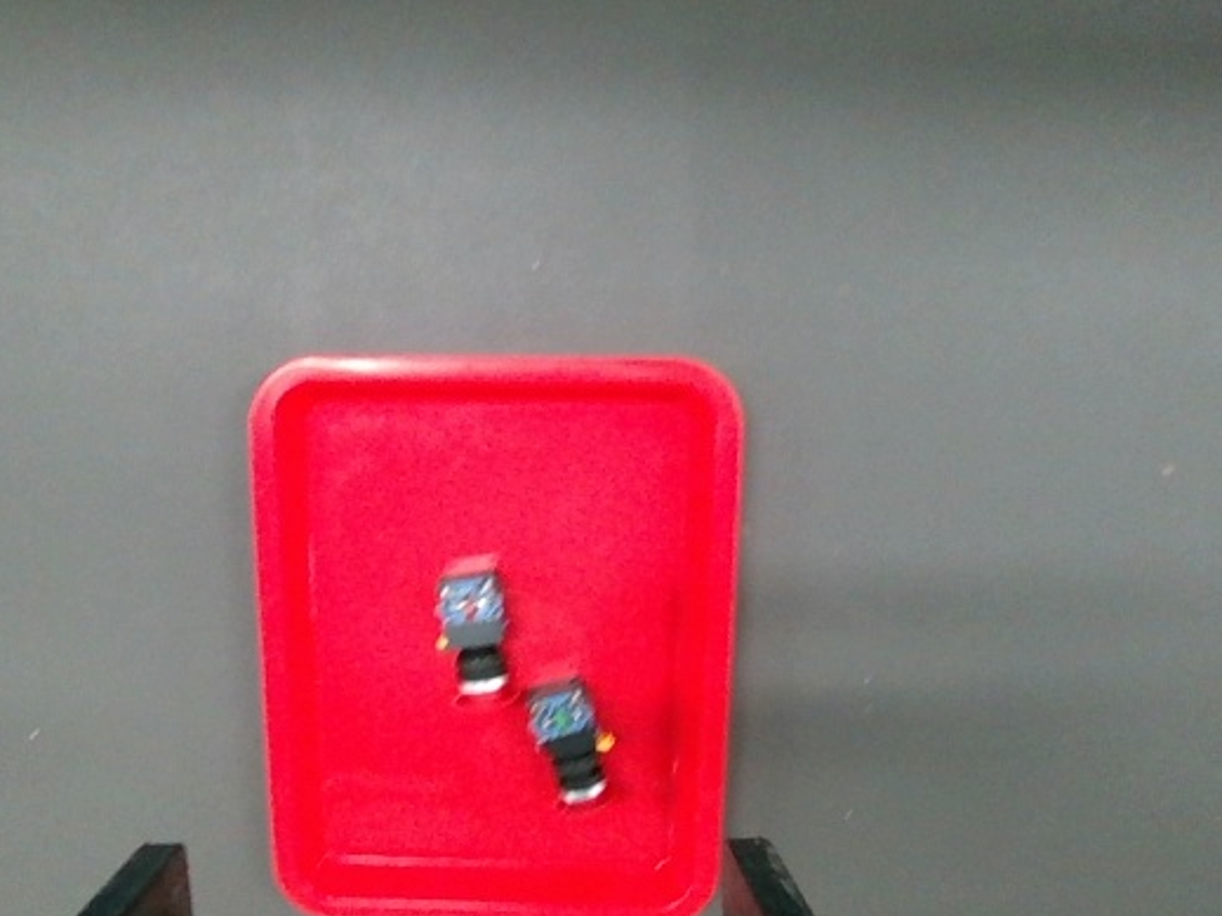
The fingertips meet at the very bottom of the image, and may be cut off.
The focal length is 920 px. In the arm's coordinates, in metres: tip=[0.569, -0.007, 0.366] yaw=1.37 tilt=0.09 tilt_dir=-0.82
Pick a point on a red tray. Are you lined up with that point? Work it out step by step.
Red tray: at (347, 808)
Where the gripper would land: (533, 562)
Gap right in the picture ≈ -0.119 m
Gap up in the picture ≈ -0.154 m
Picture right, in the arm's axes = (cos(yaw), sin(yaw)) = (cos(1.37), sin(1.37)) = (0.199, 0.980)
Picture up, in the arm's axes = (-sin(yaw), cos(yaw)) = (-0.980, 0.199)
Move = gap right × picture right + gap up × picture up = -0.119 × (0.199, 0.980) + (-0.154) × (-0.980, 0.199) = (0.127, -0.147) m
Goal = tip + move = (0.569, -0.007) + (0.127, -0.147) = (0.696, -0.154) m
Length of the move = √(0.127² + (-0.147)²) = 0.194 m
Lined up (within 0.02 m)? 0.194 ≥ 0.02, so no
